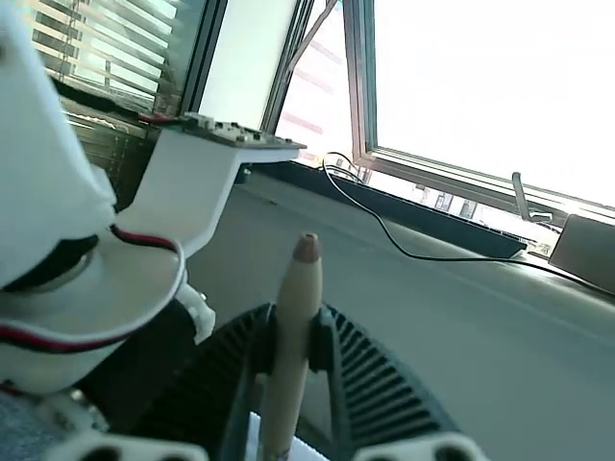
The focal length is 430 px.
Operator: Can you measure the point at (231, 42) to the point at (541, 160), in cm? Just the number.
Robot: 52.2
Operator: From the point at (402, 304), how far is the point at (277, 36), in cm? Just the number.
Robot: 46.1
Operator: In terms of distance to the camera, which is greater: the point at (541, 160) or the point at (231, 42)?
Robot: point at (541, 160)
